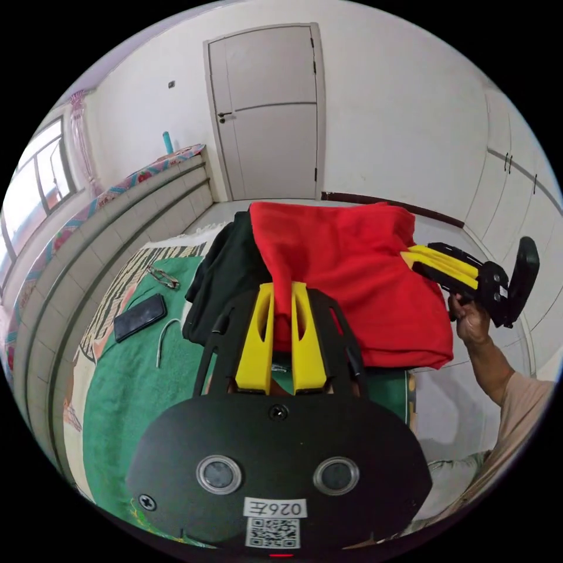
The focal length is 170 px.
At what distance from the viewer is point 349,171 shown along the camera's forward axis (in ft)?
4.744

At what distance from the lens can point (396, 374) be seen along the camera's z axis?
9.86 inches

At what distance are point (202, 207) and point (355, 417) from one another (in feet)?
7.038

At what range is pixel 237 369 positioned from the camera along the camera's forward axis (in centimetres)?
6.6

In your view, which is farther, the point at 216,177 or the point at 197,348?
the point at 216,177

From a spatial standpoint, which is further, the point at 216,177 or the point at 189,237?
the point at 216,177

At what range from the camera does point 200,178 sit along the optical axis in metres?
1.542

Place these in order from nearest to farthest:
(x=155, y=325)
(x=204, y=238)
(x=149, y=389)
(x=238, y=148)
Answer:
1. (x=149, y=389)
2. (x=155, y=325)
3. (x=204, y=238)
4. (x=238, y=148)

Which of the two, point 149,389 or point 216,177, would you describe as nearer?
point 149,389

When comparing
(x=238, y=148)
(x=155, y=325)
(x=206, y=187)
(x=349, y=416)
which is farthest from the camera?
(x=206, y=187)

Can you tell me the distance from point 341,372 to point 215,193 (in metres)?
2.315

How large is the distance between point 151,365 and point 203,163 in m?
2.130

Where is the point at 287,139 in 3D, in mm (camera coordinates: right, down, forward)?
(44, -1487, 1279)

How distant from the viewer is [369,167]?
135.7 cm

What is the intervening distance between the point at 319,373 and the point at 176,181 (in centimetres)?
187.0

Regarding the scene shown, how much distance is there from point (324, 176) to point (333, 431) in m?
2.007

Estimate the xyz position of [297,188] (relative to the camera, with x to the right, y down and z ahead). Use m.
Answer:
(0.164, -1.121, 1.700)

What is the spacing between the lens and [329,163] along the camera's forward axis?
142.3cm

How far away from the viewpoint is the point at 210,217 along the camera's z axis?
1651 millimetres

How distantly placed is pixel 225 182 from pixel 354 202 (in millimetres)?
1555

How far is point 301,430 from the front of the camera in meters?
0.041

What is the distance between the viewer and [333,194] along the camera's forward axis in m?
1.686

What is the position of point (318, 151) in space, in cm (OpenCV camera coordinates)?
(36.5, -139.2, 134.1)
